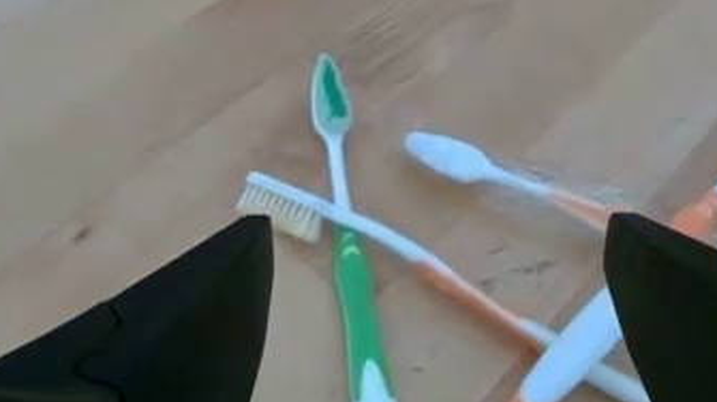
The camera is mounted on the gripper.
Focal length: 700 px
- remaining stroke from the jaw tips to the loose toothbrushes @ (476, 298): 101 mm.
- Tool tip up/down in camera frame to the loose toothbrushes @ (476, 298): Down.
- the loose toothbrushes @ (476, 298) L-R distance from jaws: Right 25 mm.
